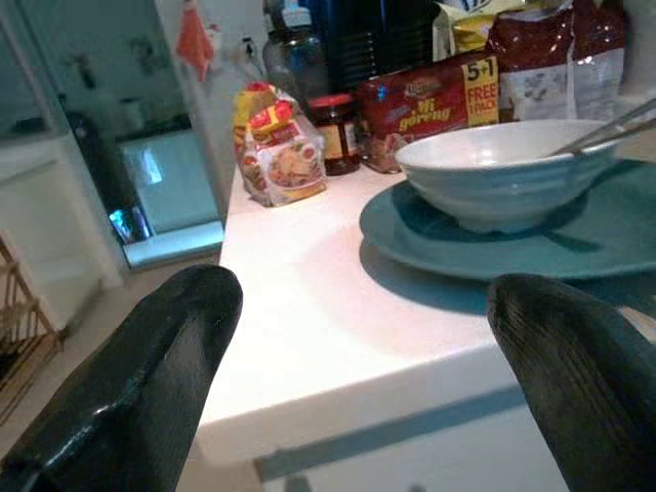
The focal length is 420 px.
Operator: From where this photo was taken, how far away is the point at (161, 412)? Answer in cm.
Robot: Around 6.6 centimetres.
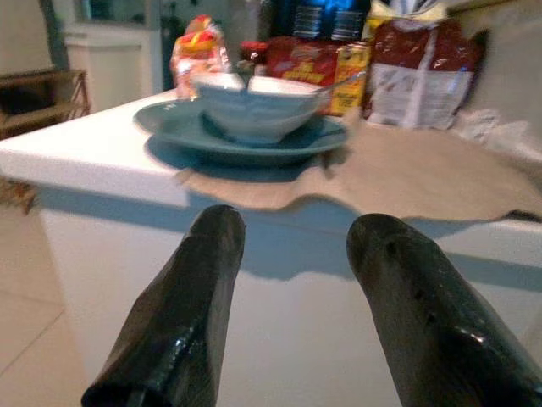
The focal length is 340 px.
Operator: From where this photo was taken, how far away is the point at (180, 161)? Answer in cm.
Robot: Around 33.7 centimetres.
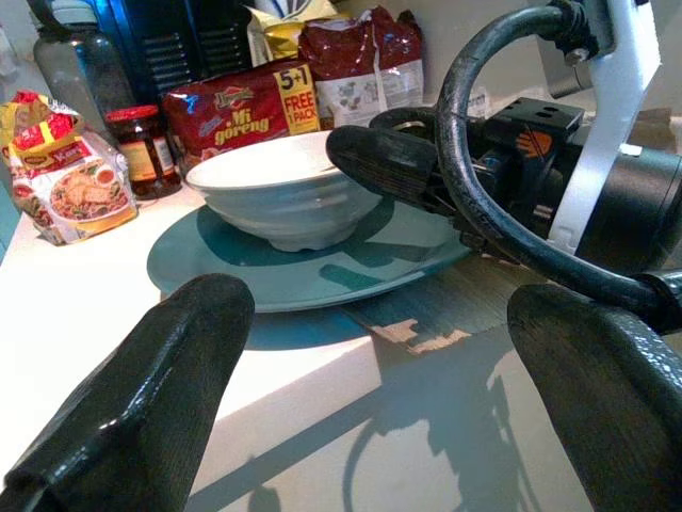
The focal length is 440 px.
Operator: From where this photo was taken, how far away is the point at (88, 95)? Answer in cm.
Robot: Around 51.9 centimetres.
